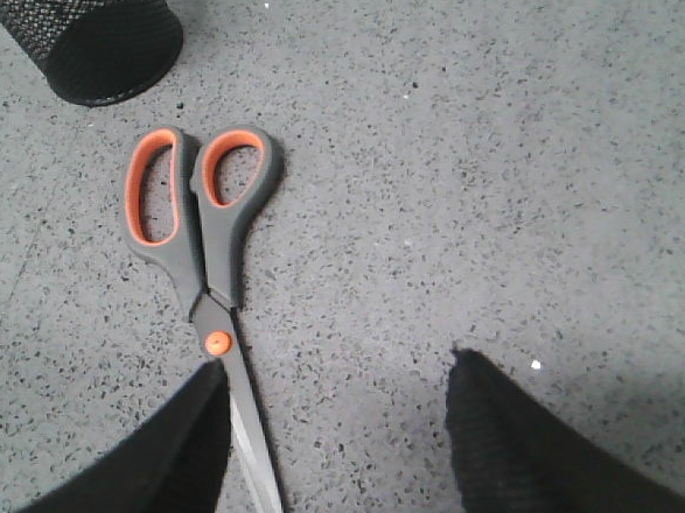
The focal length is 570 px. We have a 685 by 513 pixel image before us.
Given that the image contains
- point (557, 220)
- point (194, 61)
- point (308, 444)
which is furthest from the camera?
point (194, 61)

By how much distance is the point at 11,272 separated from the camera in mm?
278

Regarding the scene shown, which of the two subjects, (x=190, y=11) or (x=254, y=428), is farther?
(x=190, y=11)

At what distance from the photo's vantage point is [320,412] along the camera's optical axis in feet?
0.73

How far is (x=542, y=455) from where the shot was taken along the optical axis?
77 millimetres

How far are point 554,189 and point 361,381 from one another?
118mm

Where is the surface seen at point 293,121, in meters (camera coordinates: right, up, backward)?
(-0.025, 0.069, -0.292)

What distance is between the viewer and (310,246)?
25.7 cm

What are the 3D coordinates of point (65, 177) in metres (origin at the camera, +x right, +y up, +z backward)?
(-0.145, 0.041, -0.300)

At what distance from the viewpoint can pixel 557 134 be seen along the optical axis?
26.1 centimetres

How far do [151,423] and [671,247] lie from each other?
0.21 meters

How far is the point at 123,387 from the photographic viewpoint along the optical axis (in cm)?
24.1

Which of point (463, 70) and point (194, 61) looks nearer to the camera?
point (463, 70)

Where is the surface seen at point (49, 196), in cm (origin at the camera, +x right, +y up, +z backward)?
(-15.1, 3.1, -29.6)

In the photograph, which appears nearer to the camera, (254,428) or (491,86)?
(254,428)

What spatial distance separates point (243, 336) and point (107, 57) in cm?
17.2

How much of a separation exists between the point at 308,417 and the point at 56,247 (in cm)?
15.4

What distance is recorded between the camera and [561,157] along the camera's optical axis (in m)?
0.26

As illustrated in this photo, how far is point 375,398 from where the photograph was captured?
22.2 centimetres

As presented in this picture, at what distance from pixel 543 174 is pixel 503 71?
0.210 feet

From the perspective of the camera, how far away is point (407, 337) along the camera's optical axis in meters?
0.23

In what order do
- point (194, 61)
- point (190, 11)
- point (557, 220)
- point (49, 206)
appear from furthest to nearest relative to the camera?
point (190, 11)
point (194, 61)
point (49, 206)
point (557, 220)

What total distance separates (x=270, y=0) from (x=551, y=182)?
201 mm
